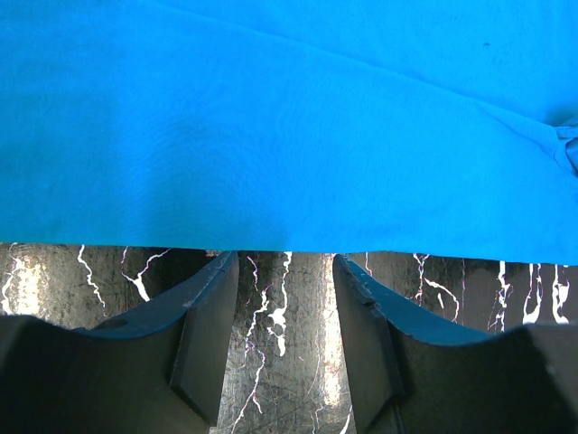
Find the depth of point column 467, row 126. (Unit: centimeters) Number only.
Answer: 25.7
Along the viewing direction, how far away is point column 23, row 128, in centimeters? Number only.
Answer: 14.9
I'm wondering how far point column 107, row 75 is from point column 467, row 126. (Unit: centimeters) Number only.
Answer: 23.5
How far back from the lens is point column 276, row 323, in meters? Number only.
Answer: 0.196
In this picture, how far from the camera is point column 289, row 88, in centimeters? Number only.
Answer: 20.2
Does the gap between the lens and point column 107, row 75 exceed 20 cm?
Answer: no
